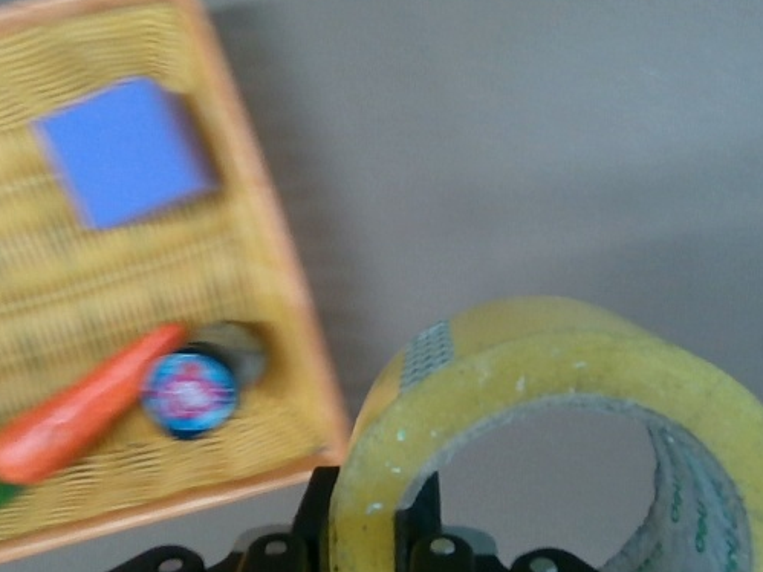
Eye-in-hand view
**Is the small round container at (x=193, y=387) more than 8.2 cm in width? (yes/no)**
No

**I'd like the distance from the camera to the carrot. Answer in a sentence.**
The range from the camera to the carrot is 35.5 cm.

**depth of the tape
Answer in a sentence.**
The tape sits 14.2 cm from the camera.

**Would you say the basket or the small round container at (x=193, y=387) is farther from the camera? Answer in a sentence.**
Checking the basket against the small round container at (x=193, y=387), the farther from the camera turns out to be the basket.

